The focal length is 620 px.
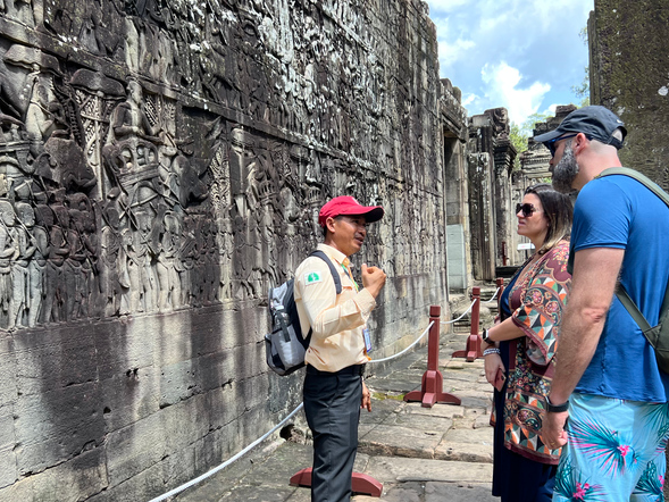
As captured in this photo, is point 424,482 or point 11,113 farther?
point 424,482

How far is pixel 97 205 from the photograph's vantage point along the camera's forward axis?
3.64m

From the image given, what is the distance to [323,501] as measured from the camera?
2.98 m

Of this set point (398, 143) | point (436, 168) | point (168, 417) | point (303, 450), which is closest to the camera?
point (168, 417)

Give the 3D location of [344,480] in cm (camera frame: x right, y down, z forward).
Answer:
(5, 111, 302)

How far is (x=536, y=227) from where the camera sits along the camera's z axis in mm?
2981

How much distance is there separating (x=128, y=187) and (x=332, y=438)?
6.79 feet

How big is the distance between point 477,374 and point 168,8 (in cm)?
635

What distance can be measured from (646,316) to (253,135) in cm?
415

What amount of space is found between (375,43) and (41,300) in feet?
24.1

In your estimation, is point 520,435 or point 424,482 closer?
point 520,435

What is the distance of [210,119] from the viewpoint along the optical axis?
4.90m

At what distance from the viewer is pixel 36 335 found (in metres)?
3.15

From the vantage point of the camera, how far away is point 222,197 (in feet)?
16.4

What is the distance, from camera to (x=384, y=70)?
31.9 feet

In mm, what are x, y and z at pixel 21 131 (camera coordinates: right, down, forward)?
(-1634, -625, 3154)

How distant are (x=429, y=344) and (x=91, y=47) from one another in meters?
4.67

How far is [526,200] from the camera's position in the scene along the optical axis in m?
3.02

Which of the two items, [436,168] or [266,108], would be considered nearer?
[266,108]

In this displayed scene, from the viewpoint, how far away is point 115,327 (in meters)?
3.73

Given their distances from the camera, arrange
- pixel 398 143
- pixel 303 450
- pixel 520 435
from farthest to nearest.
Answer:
pixel 398 143, pixel 303 450, pixel 520 435

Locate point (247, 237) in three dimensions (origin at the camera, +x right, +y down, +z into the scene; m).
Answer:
(-0.76, -0.11, 5.37)

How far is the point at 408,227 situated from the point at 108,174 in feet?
25.0
